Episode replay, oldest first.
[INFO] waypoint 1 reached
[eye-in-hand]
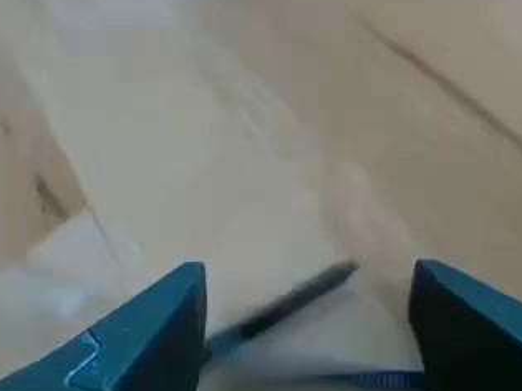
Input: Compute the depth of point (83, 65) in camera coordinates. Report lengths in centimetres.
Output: approx. 16.2 centimeters
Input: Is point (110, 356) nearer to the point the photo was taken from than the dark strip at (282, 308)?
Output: yes
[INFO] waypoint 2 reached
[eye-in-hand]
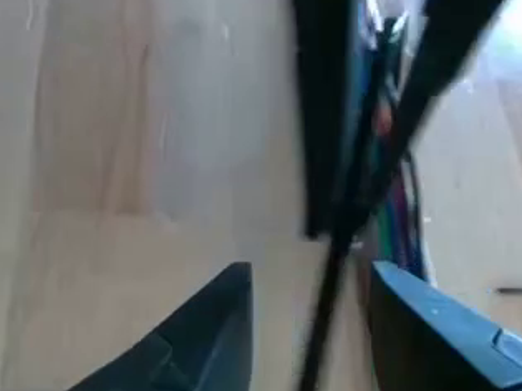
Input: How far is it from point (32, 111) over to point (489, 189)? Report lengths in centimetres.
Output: approx. 15.4 centimeters
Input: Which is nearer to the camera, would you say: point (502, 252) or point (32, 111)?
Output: point (32, 111)
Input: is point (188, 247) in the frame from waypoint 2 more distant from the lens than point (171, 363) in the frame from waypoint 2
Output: yes
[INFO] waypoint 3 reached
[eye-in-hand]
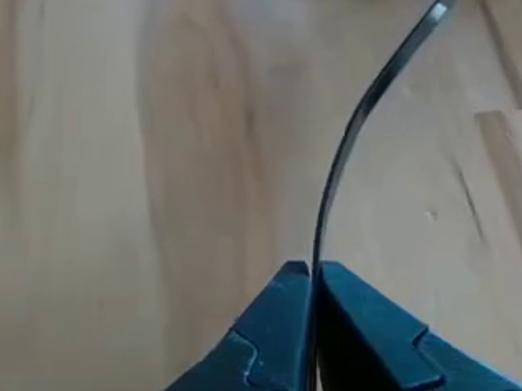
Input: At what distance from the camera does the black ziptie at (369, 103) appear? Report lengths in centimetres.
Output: approx. 14.3 centimeters
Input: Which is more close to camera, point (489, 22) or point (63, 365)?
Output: point (63, 365)
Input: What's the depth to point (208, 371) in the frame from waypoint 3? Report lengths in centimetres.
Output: approx. 6.2 centimeters
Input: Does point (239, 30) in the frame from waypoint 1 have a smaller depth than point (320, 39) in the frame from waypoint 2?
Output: no
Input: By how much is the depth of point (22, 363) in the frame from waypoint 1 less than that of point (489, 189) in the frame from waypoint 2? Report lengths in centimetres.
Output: 7.0 centimeters
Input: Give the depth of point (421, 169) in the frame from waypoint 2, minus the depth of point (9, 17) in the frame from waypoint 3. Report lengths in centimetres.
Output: 4.7 centimeters
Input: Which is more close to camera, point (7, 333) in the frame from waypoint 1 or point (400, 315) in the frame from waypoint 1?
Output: point (400, 315) in the frame from waypoint 1
